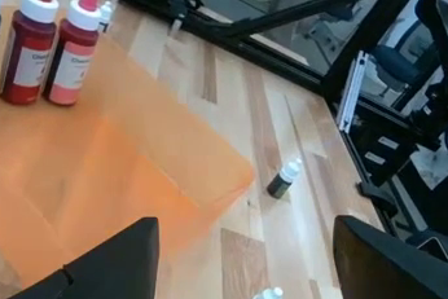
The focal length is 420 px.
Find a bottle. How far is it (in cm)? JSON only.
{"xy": [29, 42], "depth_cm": 34.4}
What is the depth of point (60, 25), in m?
0.369
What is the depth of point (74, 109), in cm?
41.8
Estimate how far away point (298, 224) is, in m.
0.451
